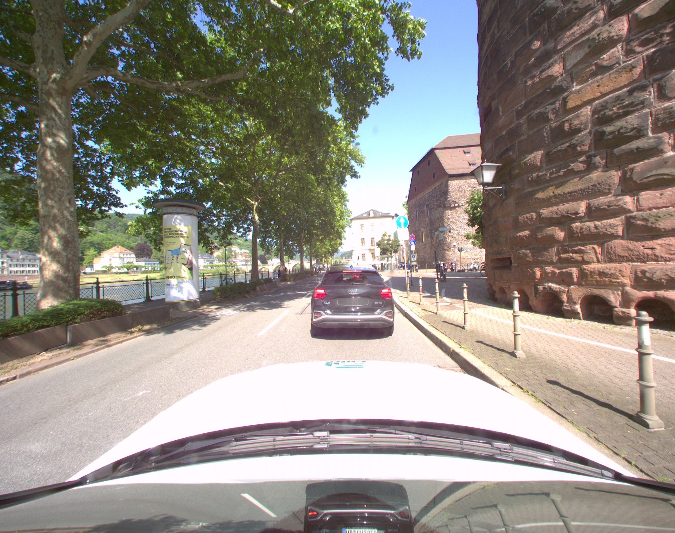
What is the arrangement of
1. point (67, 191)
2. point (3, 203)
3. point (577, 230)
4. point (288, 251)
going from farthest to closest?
point (288, 251)
point (3, 203)
point (67, 191)
point (577, 230)

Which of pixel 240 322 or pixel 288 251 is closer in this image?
pixel 240 322

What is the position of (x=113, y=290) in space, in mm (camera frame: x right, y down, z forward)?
(-9848, 1060, 10874)

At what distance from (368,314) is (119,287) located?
12.2 meters

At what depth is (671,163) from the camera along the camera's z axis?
4042mm

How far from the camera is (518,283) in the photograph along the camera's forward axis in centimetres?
628

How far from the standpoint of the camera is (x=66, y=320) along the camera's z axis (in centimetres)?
528

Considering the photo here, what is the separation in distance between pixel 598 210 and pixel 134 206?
24.6 m

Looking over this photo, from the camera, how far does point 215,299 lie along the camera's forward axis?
40.5 feet

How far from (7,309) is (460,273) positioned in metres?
27.7

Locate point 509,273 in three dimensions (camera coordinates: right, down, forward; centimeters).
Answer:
(433, 23, 653)

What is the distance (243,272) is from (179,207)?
1517 cm

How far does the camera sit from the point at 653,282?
166 inches

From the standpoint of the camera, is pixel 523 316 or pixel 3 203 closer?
pixel 523 316

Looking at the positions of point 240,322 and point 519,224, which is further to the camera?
point 240,322

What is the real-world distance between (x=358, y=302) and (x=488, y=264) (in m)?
5.09

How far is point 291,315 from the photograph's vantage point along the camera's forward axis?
7742mm

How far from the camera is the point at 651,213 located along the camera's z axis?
4.18m

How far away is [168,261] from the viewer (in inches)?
390

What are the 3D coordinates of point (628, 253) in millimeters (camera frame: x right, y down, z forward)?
(4996, -195, 4409)

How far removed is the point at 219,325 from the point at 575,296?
8.39 meters

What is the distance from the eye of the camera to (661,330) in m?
4.20

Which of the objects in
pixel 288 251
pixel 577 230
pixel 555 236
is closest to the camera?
pixel 577 230
